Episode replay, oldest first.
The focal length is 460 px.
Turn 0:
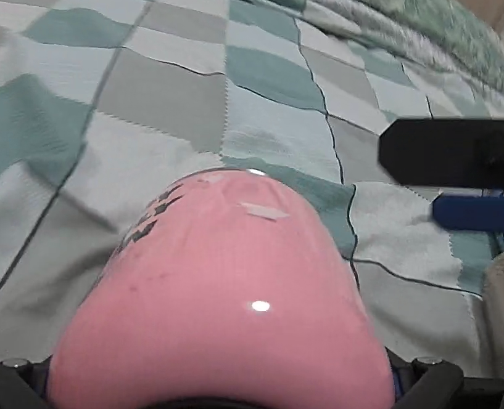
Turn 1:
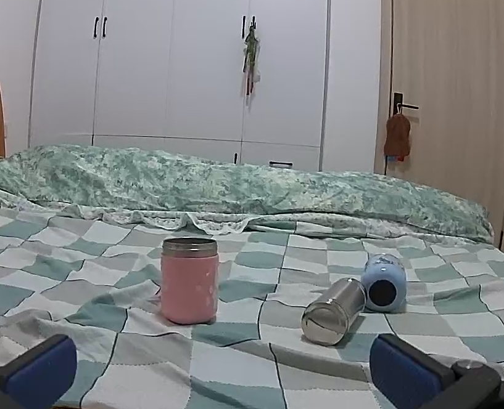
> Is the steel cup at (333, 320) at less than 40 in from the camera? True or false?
True
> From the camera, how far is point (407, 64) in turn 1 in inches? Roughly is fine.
Around 93 in.
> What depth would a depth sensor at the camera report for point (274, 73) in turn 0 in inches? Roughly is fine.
18 in.
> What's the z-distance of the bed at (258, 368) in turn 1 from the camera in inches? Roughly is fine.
It's roughly 19 in from the lens.
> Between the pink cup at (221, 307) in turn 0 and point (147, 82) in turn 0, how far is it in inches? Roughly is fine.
Somewhere around 12 in.
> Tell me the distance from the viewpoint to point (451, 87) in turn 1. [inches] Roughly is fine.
93 in from the camera.
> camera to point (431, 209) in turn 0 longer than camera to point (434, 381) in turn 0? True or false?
True
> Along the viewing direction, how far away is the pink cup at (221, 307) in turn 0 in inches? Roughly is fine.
About 3 in.
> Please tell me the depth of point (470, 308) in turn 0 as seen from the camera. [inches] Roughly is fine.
11 in, roughly.
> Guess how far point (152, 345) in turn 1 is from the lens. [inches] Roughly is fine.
20 in from the camera.
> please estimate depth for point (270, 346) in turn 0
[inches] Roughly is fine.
3 in from the camera.
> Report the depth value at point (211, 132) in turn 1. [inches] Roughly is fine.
It's about 96 in away.
